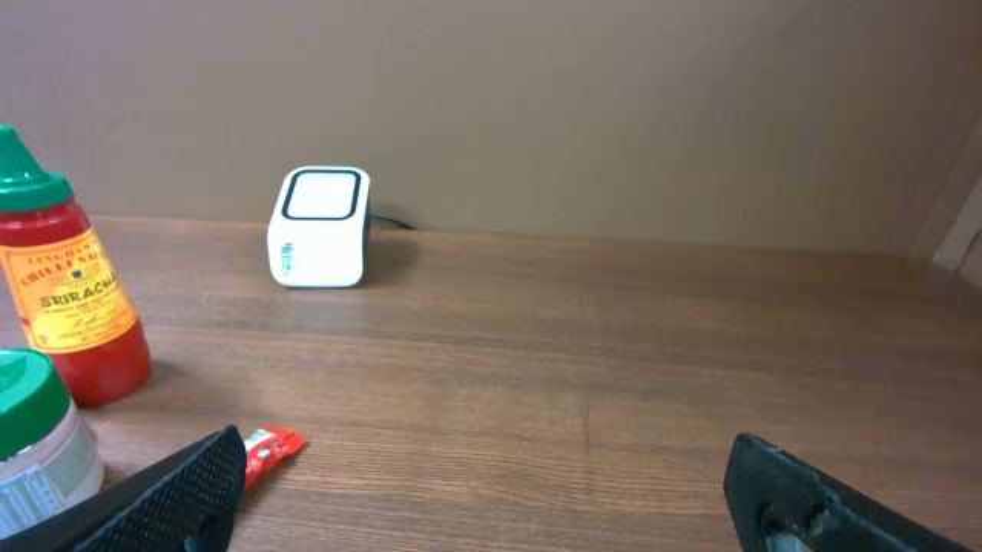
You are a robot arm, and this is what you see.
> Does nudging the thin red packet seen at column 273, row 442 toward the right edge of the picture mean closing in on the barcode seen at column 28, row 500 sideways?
no
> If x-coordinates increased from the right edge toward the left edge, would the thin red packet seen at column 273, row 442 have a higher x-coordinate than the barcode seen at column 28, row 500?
no
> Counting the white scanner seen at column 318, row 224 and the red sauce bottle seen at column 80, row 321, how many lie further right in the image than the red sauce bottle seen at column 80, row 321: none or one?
one
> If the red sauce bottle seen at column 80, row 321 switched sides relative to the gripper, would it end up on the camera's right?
yes
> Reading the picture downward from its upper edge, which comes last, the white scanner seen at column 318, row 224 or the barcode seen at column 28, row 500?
the barcode
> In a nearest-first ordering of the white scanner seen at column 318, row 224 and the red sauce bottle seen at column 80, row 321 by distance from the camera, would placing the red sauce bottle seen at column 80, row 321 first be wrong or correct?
correct
